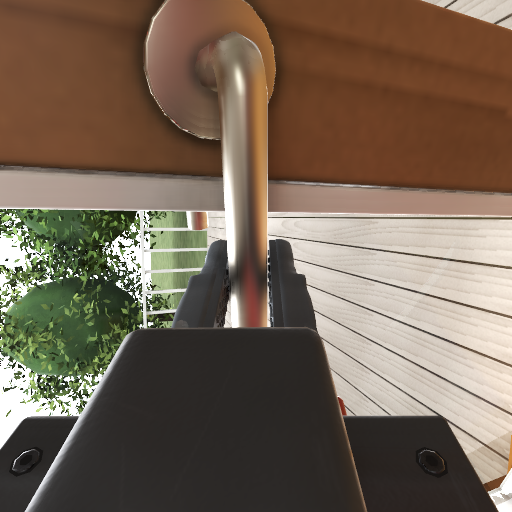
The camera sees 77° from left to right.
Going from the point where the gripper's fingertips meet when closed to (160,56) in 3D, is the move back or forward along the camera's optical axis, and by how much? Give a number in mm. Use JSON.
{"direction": "back", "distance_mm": 35}

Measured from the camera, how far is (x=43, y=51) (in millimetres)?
127

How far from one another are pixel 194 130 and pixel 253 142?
5.2 centimetres

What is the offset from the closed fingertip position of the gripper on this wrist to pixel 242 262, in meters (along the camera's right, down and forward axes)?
(-0.003, 0.004, -0.038)

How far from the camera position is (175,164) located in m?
0.16

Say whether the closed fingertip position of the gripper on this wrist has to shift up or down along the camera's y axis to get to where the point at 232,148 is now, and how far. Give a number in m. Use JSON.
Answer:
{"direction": "up", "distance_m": 0.036}

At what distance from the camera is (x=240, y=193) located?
118 millimetres

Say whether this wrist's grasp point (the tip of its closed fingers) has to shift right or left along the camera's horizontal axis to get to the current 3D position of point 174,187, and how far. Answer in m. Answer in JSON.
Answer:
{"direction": "left", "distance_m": 0.039}

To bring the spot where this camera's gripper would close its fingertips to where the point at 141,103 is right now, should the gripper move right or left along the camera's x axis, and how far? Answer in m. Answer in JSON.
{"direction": "left", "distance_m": 0.050}

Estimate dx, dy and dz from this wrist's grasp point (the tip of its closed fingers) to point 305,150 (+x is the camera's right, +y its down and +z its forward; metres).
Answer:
(0.031, -0.059, 0.013)

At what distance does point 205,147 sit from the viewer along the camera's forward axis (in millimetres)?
163

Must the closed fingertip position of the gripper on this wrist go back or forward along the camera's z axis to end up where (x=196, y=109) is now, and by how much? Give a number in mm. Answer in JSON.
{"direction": "back", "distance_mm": 23}

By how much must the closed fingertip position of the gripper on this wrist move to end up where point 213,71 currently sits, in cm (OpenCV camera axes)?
(-1.2, -6.5, -5.5)

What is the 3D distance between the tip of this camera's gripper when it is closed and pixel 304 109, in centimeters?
8.3

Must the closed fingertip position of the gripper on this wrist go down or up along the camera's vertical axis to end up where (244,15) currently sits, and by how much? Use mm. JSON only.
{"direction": "up", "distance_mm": 102}

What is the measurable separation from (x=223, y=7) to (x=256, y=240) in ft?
0.33

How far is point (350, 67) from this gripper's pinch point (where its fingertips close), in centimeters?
11.3

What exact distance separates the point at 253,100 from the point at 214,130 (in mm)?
52

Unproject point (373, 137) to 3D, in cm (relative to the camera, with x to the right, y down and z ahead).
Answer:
(7.1, -7.2, 19.2)

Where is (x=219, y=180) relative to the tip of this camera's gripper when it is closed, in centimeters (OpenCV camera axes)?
(-1.7, -3.9, 0.1)
